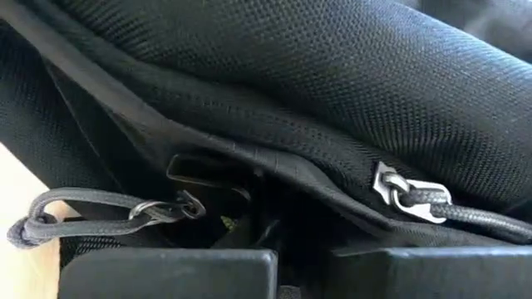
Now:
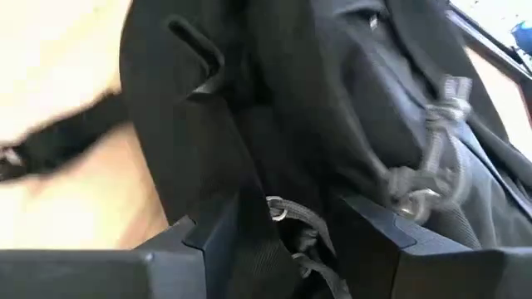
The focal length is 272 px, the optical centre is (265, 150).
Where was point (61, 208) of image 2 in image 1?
out of view
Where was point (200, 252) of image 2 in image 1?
on the gripper
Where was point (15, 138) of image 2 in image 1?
out of view
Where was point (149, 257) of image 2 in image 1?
on the gripper
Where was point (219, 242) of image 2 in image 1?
on the gripper
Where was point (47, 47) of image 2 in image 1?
out of view
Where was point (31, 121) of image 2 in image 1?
out of view
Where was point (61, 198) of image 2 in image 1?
out of view
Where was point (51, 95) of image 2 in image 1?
out of view
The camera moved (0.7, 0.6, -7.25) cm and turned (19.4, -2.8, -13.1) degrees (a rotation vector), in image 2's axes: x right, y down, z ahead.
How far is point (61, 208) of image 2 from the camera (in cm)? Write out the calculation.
In image 1: out of view, so can't triangulate
Depth ≈ 15.2 cm
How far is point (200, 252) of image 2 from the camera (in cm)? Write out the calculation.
In image 1: it moves with the camera, so can't triangulate
Depth ≈ 5.6 cm
